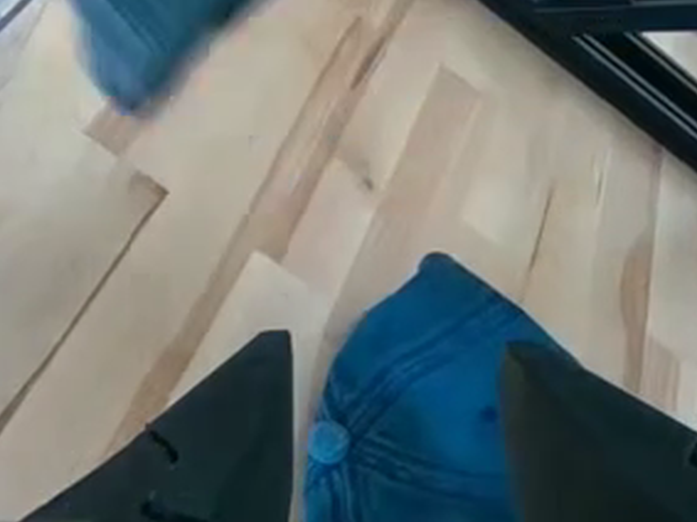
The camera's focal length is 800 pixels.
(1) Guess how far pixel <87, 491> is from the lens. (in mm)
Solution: about 65 mm
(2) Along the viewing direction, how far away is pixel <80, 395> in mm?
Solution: about 280 mm
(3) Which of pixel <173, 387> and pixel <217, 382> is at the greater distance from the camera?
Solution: pixel <173, 387>
